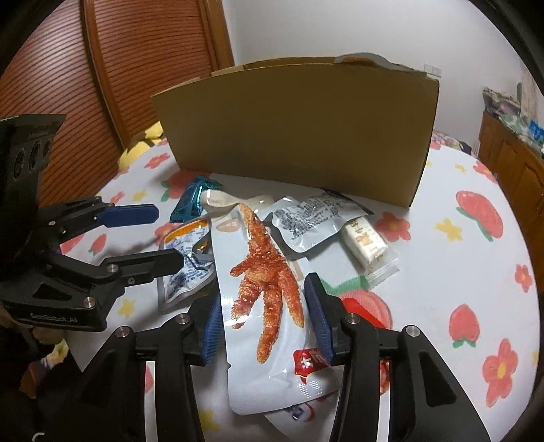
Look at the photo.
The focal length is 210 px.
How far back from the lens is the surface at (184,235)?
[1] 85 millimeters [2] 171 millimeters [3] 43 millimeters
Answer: [2] 171 millimeters
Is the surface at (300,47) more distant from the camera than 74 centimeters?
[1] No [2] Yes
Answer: [2] Yes
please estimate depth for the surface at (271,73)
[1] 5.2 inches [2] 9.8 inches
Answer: [1] 5.2 inches
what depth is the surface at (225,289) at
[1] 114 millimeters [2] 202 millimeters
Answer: [1] 114 millimeters
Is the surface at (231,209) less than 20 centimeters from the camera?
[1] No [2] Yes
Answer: [2] Yes
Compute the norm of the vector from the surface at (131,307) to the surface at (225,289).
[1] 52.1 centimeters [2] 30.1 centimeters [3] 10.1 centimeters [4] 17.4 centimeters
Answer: [3] 10.1 centimeters
